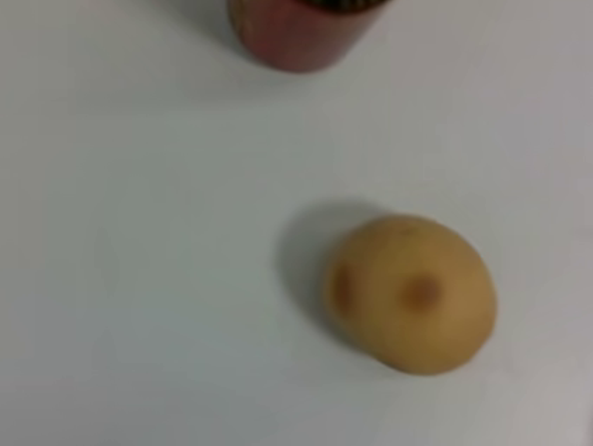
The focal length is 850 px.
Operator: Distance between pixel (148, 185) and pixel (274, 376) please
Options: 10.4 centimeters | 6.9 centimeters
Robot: 10.4 centimeters
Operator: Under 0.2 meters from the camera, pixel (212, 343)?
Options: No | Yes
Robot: No
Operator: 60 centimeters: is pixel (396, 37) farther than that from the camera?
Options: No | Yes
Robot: No
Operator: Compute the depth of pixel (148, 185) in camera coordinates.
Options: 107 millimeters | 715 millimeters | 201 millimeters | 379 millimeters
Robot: 379 millimeters
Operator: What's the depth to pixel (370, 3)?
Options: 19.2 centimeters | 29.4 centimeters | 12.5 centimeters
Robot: 29.4 centimeters
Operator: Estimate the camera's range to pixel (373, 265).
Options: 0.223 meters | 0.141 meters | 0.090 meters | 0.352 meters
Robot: 0.352 meters
